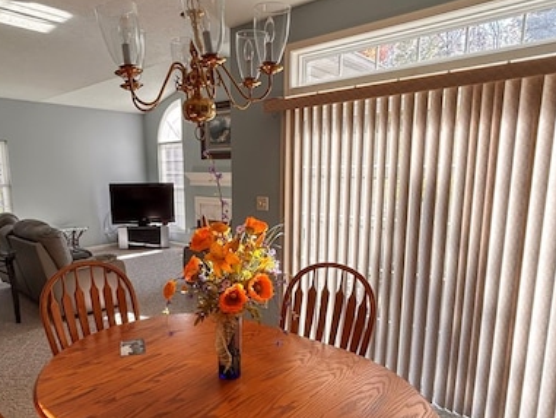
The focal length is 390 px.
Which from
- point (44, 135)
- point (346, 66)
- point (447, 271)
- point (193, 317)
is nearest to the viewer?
point (193, 317)

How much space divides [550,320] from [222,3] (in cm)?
213

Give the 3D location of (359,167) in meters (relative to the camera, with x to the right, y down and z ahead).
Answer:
(0.50, -0.25, 2.58)

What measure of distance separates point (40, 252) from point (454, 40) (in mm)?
3556

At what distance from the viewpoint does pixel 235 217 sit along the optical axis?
339cm

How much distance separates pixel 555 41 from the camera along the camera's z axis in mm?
2061

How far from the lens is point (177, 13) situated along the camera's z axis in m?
2.92

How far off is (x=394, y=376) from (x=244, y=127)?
92.4 inches

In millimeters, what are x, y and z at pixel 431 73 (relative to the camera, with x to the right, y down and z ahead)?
(844, -750, 2364)

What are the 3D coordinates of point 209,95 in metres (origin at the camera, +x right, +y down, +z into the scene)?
(-0.28, -0.43, 1.52)

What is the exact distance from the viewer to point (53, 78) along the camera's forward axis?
4535 millimetres

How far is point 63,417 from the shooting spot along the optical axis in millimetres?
1060

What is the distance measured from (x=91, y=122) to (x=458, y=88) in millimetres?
6559

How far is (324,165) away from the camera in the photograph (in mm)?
2743

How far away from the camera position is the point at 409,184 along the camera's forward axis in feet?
7.90

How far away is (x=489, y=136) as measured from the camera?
2152 mm

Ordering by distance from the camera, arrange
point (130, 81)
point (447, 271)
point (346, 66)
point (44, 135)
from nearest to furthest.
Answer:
1. point (130, 81)
2. point (447, 271)
3. point (346, 66)
4. point (44, 135)

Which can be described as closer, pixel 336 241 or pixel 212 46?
pixel 212 46

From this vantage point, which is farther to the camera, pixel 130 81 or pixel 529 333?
pixel 529 333

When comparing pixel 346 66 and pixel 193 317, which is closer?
pixel 193 317

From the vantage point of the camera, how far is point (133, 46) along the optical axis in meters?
1.34

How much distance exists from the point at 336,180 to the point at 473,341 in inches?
49.4

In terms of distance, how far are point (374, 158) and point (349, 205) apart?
1.10ft
